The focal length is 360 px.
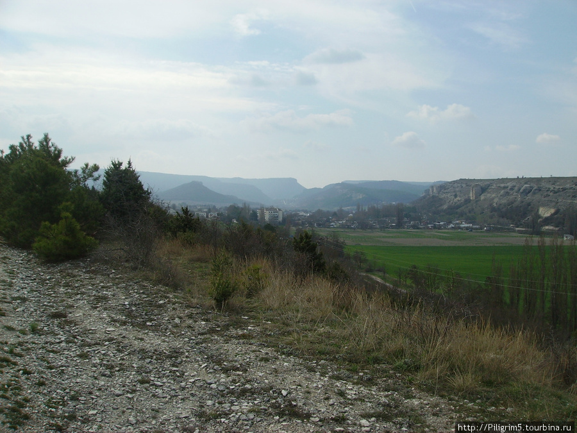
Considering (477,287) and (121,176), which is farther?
(477,287)

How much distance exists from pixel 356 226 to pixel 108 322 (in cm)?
7019

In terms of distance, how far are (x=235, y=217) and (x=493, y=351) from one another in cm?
2339

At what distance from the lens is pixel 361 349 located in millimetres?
4715

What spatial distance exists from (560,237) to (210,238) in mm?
36287

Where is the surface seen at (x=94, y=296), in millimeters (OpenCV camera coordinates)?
(-3596, 1486, 6641)

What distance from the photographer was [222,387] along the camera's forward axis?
3.68 metres

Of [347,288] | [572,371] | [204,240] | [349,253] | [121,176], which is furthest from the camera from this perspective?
[349,253]

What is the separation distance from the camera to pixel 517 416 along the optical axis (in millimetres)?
3207

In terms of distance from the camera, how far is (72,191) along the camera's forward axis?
1121 centimetres

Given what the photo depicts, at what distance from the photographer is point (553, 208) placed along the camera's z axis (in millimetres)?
62875

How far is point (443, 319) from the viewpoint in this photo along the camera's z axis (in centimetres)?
499

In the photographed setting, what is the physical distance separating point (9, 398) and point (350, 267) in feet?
75.9

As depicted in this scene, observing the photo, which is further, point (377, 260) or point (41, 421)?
point (377, 260)

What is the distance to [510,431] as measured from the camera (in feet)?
9.80

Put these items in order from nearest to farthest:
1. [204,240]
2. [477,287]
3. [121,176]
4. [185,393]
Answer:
[185,393], [204,240], [121,176], [477,287]

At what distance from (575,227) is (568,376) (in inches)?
2082

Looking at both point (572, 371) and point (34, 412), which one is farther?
point (572, 371)

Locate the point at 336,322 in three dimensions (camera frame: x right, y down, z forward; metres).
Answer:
(0.79, 1.73, 5.82)

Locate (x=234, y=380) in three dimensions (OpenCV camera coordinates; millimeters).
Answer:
(-572, 1754, 3828)

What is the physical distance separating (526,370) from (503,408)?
108cm

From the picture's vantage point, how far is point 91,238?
31.9 ft

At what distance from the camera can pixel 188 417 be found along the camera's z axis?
311 centimetres
